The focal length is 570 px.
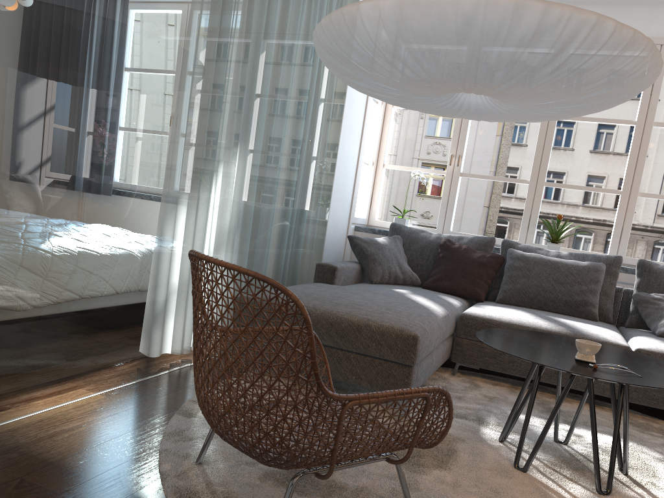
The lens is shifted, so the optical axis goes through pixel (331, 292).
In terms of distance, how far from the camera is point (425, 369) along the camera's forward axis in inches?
111

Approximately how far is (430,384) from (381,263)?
112cm

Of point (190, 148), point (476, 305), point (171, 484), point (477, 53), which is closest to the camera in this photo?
point (171, 484)

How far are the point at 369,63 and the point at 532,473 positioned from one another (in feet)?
5.67

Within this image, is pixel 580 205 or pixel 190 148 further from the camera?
pixel 580 205

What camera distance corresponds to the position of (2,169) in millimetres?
1800

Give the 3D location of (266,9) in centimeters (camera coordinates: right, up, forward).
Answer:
(-34, 149, 303)

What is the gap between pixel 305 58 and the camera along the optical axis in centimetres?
353

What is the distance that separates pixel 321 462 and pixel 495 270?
2.92 m

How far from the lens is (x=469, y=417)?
2.75 metres

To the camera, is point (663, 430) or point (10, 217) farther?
point (663, 430)

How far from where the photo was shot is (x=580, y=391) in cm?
363

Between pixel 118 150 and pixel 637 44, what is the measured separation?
75.9 inches

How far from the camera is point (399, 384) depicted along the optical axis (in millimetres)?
2617

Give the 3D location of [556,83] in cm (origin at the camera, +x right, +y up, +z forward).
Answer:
(84, 78, 215)

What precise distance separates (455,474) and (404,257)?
241 centimetres

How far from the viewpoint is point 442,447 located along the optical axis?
2.32 metres

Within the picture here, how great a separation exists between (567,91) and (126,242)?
6.07 ft

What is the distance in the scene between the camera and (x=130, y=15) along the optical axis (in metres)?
2.17

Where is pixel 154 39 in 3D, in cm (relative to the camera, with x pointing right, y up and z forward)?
(-71, 102, 231)

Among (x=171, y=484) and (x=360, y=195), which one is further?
(x=360, y=195)

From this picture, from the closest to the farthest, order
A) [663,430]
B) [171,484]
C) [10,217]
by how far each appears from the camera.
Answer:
[171,484], [10,217], [663,430]

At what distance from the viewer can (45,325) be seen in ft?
6.77
